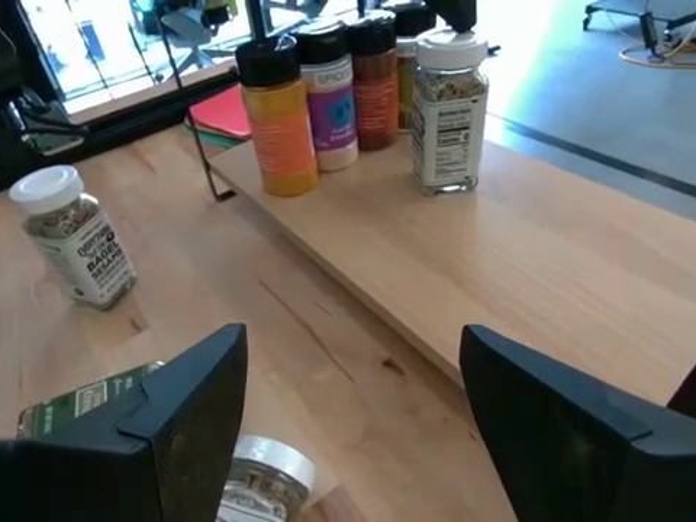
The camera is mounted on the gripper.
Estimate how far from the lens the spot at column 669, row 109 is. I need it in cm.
217.6 centimeters.
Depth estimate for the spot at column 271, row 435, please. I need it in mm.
271 millimeters.
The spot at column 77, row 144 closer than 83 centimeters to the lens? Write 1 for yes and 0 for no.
1
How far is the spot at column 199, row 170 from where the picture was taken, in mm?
522 millimeters.
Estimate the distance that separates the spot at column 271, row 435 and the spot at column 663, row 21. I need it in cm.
330.7 centimeters.
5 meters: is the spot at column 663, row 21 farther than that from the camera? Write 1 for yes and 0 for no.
0
